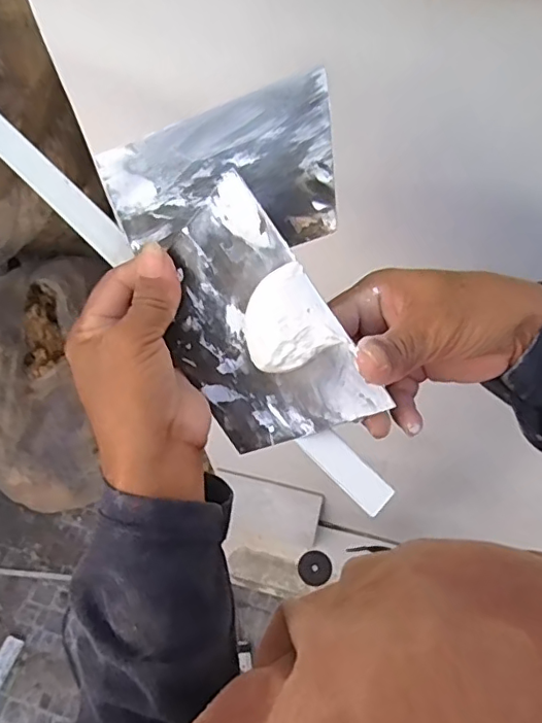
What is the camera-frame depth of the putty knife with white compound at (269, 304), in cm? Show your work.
Opposite edges: (225, 173), (387, 411)
Real size parallel to the image plane ~ 16.0 cm
Apparent size = sqrt((387 - 225)**2 + (411 - 173)**2) = 288 px
Focal length ~ 580 px
Distance from the camera = focal length * real size / apparent size = 580 * 16.0 / 288 = 32.2 cm
